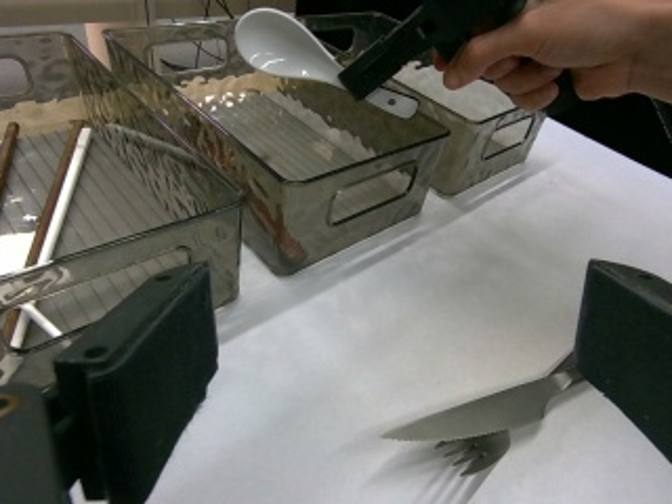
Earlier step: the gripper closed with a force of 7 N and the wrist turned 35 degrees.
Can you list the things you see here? Clear bins, spoon, knife, fork, sticks, a hand, grippers
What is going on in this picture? A hand is by a black gripper holding a white spoon over a see-through bin, while a knife and fork lie on a white table.
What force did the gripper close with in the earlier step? 7 N
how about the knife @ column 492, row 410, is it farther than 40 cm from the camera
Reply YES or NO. NO
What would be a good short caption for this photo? Sorting utensils into clear bins
